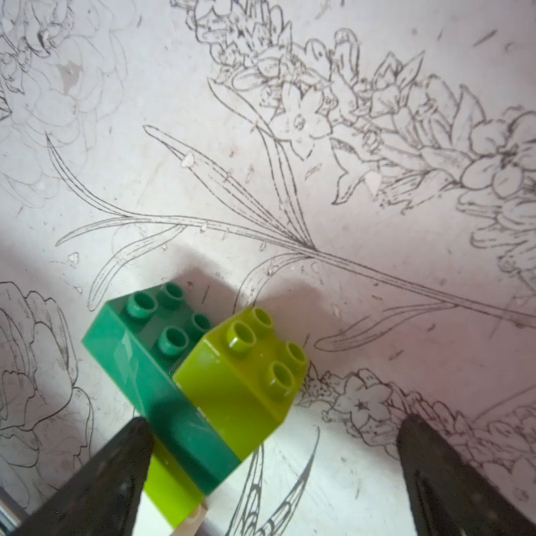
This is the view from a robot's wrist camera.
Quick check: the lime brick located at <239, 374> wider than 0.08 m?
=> No.
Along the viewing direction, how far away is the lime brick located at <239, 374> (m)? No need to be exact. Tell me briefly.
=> Looking through the camera, the lime brick located at <239, 374> is about 0.08 m away.
